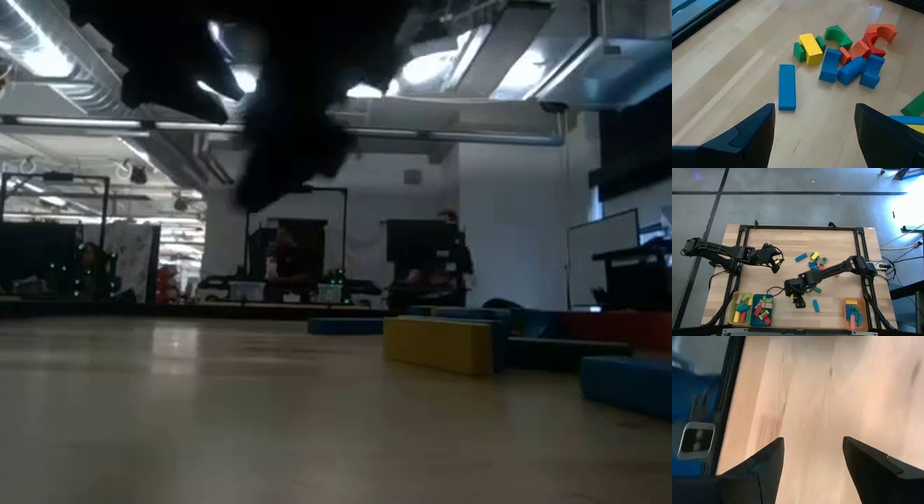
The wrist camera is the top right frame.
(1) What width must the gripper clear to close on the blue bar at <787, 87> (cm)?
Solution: 3.0 centimeters
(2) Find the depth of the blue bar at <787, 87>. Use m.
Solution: 0.338 meters
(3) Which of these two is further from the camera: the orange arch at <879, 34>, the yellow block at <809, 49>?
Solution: the orange arch
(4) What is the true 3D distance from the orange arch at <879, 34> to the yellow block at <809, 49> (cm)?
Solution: 19.6 centimeters
